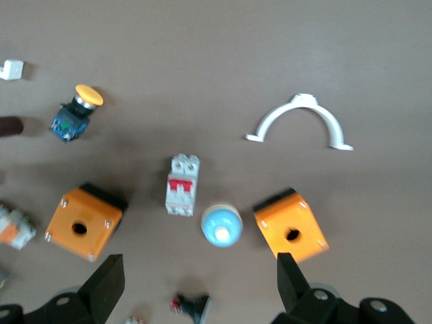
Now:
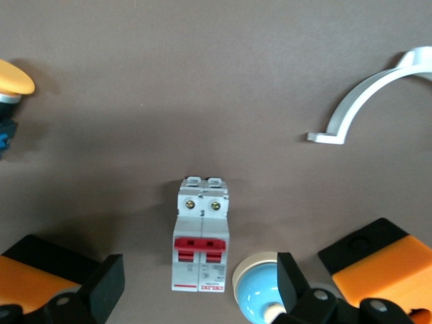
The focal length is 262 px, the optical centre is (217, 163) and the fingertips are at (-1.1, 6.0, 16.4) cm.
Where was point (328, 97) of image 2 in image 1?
[257, 115]
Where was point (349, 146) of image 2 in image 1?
[269, 143]
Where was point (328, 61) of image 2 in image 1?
[257, 97]
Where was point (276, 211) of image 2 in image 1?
[228, 178]
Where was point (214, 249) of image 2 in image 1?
[187, 184]
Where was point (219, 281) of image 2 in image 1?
[189, 203]
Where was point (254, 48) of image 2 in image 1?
[217, 88]
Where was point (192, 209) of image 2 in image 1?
[179, 169]
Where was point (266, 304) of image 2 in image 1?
[216, 226]
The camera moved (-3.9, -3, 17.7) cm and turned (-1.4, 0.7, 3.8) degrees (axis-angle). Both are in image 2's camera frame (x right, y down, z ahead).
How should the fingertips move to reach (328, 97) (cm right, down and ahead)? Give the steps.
Same point in image 1: (257, 115)
Lens distortion: small
Corrected for the turn = (257, 115) rotated by (1.4, -0.7, -3.8) degrees = (250, 106)
Shift in x = 250 - 328 = -78 px
Pixels from centre = 250 - 217 = 33 px
Depth = (focal length * move right - pixels from centre * move ahead) / shift = (262 * (-3.9) - 33 * 17.7) / (-78) = (-1021.8 - 584.1) / (-78) = -1605.9 / (-78) = 20.6 cm
Right of the camera = (x - centre x) * depth / focal length = (328 - 217) * 20.6 / 262 = 8.7 cm
Down from the camera = (y - centre y) * depth / focal length = (97 - 163) * 20.6 / 262 = -5.2 cm
From the fingertips = (right, down, depth) - fingertips = (8.7, -5.2, 20.6) - (-1.1, 6.0, 16.4) = (9.8, -11.2, 4.2) cm
If I closed now, would that point be between the fingertips? no
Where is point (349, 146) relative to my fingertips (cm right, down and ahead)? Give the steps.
Same point in image 1: (269, 143)
Lens distortion: small
Corrected for the turn = (269, 143) rotated by (1.4, -0.7, -3.8) degrees = (264, 133)
Shift in x = 264 - 349 = -85 px
Pixels from centre = 264 - 217 = 47 px
Depth = (focal length * move right - pixels from centre * move ahead) / shift = (262 * (-3.9) - 47 * 17.7) / (-85) = (-1021.8 - 831.9) / (-85) = -1853.7 / (-85) = 21.8 cm
Right of the camera = (x - centre x) * depth / focal length = (349 - 217) * 21.8 / 262 = 11.0 cm
Down from the camera = (y - centre y) * depth / focal length = (146 - 163) * 21.8 / 262 = -1.4 cm
From the fingertips = (right, down, depth) - fingertips = (11.0, -1.4, 21.8) - (-1.1, 6.0, 16.4) = (12.1, -7.4, 5.4) cm
If I closed now, would that point be between the fingertips? no
